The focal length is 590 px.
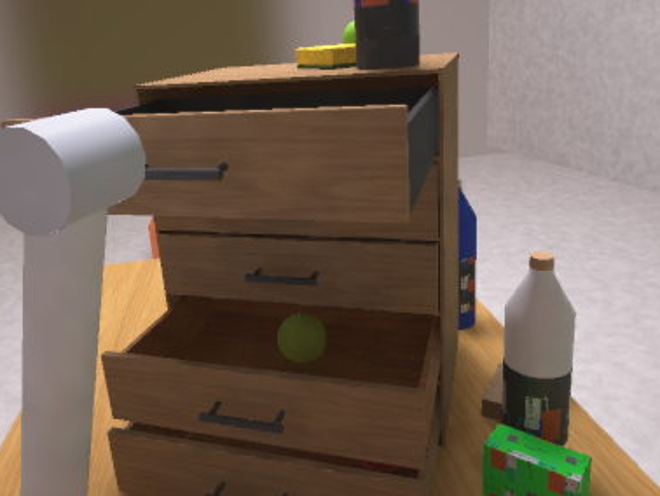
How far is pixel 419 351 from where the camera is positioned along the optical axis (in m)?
0.955

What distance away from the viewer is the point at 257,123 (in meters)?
0.525

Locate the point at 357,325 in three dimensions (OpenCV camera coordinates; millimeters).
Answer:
(45, 133, 1040)

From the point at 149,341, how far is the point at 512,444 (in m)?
0.528

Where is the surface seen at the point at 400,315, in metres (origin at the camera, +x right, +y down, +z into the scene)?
(0.116, 0.111, 1.011)

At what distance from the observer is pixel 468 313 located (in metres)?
1.248

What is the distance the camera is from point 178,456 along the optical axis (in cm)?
79.5

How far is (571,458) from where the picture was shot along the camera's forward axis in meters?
0.779

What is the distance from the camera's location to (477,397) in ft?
3.412

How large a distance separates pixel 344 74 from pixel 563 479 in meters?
0.565

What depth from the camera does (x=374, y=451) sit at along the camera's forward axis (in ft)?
2.382

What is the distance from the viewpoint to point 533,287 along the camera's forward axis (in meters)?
0.796

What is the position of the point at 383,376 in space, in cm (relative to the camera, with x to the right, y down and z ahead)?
(7.6, 18.8, 89.6)

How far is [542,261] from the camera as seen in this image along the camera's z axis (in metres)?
0.785

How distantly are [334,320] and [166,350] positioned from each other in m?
0.291
